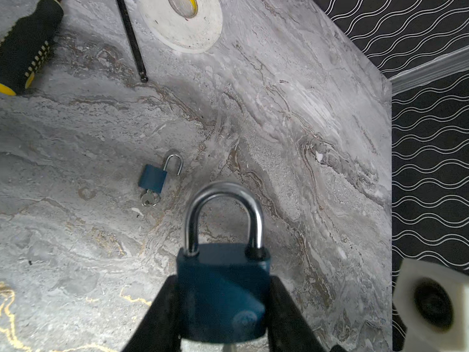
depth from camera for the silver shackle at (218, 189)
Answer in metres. approx. 0.081 m
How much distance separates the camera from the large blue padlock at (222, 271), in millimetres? approx. 79 mm
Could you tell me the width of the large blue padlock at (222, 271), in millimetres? approx. 36 mm
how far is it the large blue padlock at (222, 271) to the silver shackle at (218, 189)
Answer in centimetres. approx. 2.8 cm
